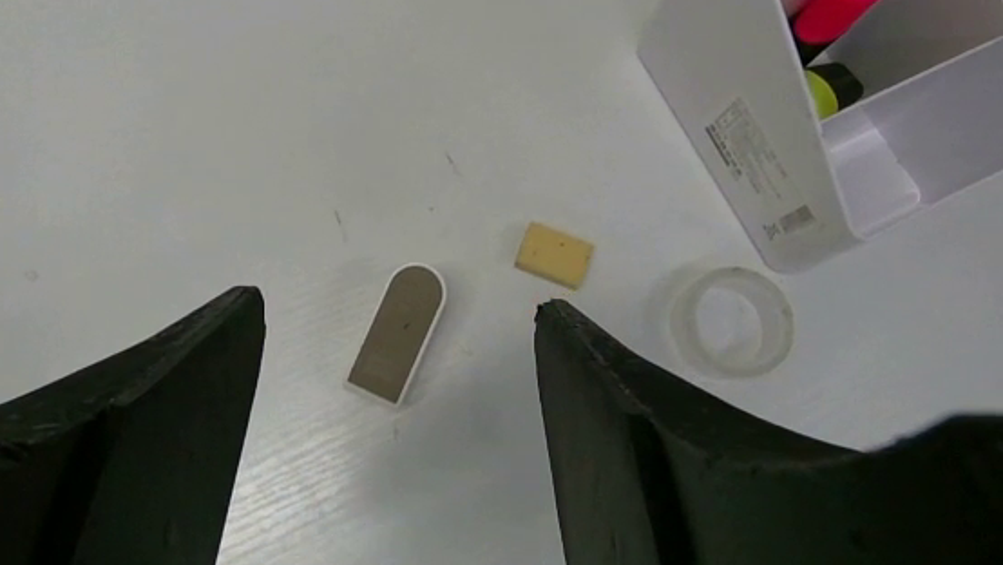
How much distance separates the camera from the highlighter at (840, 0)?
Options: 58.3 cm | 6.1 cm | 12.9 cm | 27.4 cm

27.4 cm

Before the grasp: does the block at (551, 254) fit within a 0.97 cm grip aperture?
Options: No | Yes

No

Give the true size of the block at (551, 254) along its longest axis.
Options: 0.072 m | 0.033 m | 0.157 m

0.033 m

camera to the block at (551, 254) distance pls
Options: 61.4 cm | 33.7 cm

33.7 cm

